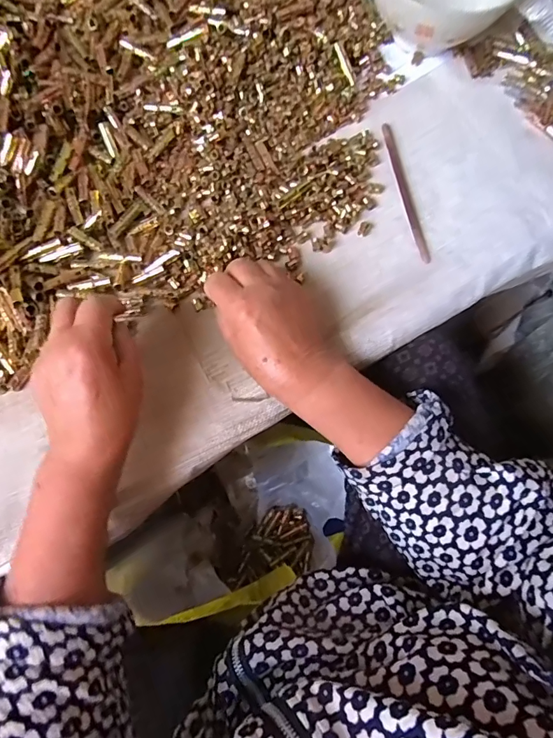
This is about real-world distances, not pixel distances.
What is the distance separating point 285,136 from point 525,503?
38.7cm

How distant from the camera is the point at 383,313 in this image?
1.248 feet

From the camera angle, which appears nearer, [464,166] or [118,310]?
[118,310]

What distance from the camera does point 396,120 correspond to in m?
0.434

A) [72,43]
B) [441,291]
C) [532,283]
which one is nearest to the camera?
[441,291]

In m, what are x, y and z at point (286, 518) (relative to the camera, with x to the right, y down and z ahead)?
(0.014, 0.211, 0.616)

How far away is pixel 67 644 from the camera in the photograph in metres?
0.254

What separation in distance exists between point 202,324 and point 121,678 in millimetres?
266

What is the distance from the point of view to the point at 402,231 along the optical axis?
402 mm

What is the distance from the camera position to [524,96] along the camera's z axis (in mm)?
427

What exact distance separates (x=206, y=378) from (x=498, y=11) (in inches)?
16.97

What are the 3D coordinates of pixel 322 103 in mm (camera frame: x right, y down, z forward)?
(45, -265, 436)

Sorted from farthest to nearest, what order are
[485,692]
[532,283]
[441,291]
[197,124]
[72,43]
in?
1. [532,283]
2. [72,43]
3. [197,124]
4. [441,291]
5. [485,692]

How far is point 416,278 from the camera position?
1.266 ft

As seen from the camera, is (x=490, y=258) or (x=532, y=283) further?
(x=532, y=283)

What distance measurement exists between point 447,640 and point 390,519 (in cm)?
9.0

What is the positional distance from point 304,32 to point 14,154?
0.305 m

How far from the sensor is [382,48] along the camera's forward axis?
1.488ft

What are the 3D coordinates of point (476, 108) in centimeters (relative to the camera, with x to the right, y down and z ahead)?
(19.7, -25.6, 42.9)

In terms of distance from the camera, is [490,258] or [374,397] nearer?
[374,397]

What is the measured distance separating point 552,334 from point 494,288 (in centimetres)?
30.7

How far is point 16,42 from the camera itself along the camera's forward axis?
1.405ft

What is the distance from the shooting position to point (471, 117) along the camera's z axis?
0.426 metres
